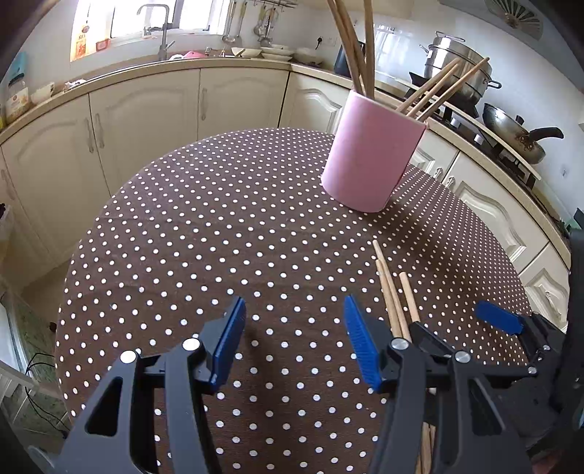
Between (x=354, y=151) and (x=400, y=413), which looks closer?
(x=400, y=413)

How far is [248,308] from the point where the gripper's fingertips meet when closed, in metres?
0.029

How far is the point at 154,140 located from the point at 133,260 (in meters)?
0.825

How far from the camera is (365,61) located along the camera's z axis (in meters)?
0.144

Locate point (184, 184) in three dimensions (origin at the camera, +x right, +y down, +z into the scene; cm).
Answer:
(-11.0, -6.0, 20.2)

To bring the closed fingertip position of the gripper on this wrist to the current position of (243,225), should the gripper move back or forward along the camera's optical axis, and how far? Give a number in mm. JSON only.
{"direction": "forward", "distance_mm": 50}

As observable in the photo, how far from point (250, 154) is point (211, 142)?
65 millimetres

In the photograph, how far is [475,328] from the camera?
154 millimetres

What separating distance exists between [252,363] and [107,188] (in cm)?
96.9

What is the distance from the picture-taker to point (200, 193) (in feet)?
0.644

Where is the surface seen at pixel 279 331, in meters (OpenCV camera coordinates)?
(-0.009, 0.053, 0.129)

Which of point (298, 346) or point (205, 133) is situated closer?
point (298, 346)

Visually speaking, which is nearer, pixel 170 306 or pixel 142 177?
pixel 170 306

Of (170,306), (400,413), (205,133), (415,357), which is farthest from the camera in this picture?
(205,133)

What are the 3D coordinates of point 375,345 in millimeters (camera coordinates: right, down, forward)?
(31, 39, 76)

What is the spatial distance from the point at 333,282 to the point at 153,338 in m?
0.128

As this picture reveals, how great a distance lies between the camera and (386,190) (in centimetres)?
21.5

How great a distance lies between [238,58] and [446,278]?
0.996 metres

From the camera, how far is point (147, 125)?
0.630 meters

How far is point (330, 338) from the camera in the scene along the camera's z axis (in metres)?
0.132

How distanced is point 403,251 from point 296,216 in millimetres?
111

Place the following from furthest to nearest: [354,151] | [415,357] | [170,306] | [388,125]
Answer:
[354,151], [388,125], [170,306], [415,357]

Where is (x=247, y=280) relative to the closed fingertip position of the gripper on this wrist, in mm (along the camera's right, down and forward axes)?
(-31, -10, 18)

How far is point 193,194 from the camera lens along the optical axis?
0.638ft

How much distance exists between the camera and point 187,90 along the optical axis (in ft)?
2.099

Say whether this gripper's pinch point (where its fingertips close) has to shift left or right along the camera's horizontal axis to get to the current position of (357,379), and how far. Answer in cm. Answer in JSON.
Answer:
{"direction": "right", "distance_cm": 3.9}

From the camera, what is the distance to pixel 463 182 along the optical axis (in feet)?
1.739
